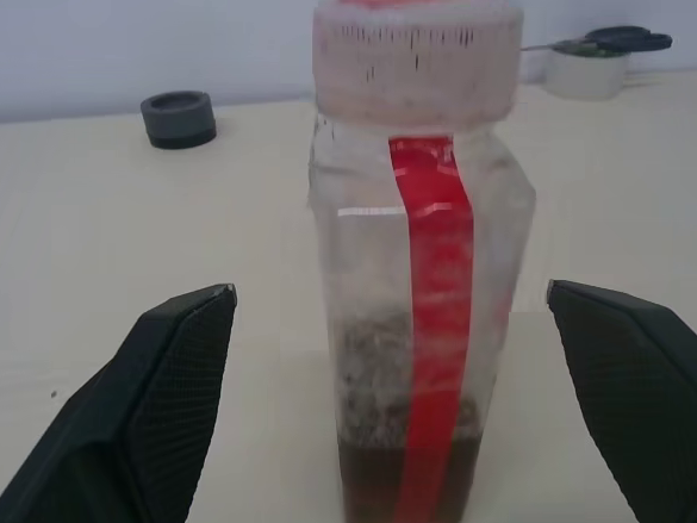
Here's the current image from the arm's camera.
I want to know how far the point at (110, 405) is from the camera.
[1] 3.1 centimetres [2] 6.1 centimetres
[2] 6.1 centimetres
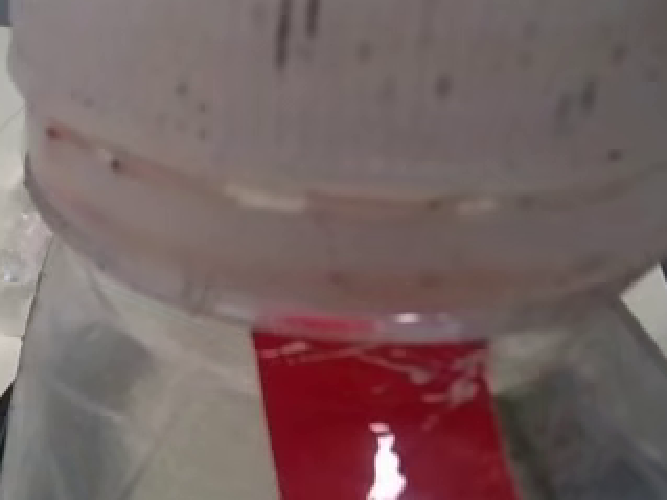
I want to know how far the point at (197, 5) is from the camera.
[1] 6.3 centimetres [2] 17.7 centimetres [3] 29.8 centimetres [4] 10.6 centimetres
[1] 6.3 centimetres
